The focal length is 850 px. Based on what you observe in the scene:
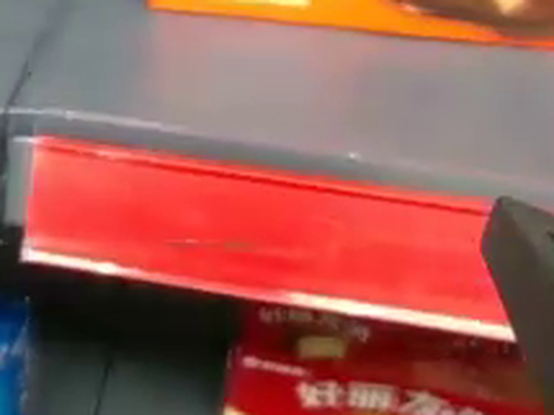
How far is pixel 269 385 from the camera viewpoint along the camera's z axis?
0.66 meters

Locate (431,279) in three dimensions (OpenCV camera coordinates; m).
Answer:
(0.048, 0.024, 0.286)

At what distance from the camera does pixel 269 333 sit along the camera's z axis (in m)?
0.64

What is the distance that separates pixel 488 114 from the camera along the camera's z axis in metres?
0.31

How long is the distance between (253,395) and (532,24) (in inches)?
15.76

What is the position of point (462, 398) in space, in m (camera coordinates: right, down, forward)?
(0.130, 0.140, 0.645)

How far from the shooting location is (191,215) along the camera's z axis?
272 millimetres

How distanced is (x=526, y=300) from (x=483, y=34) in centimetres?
24.5

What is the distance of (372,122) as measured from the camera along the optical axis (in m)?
0.30

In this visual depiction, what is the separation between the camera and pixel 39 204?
0.26 metres

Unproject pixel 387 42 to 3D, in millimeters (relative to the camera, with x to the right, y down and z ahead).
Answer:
(40, -63, 341)

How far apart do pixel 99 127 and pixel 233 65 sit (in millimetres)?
62

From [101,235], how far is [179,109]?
0.162 feet

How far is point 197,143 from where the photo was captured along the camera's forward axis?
10.74 inches

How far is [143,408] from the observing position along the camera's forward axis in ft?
2.30

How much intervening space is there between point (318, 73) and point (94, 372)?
47.6 cm

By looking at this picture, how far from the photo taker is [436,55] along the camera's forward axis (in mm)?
341

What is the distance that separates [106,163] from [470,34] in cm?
16.1
